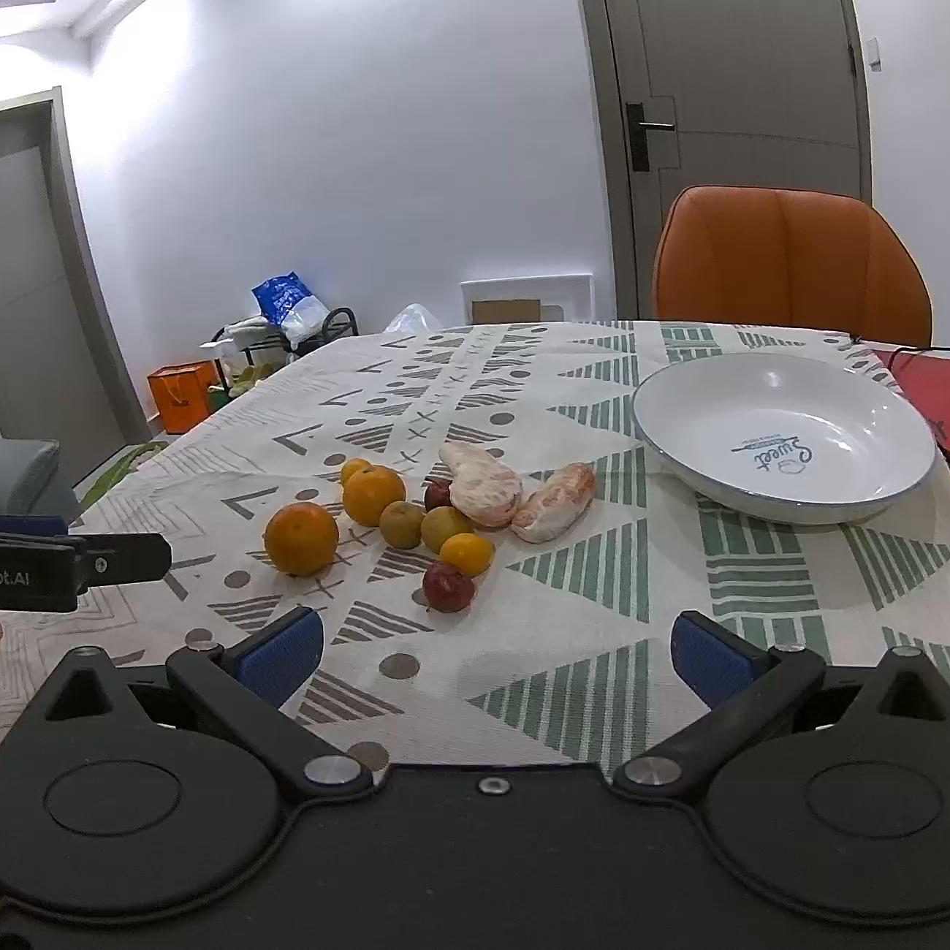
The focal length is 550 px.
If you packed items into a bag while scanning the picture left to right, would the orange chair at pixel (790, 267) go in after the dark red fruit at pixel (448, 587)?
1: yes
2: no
1
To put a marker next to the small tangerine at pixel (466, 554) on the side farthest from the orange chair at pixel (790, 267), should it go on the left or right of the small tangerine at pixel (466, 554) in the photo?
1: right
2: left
2
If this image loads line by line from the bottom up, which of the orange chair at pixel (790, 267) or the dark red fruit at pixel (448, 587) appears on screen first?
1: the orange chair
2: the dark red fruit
2
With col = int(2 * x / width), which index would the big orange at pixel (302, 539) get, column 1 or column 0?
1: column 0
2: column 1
1
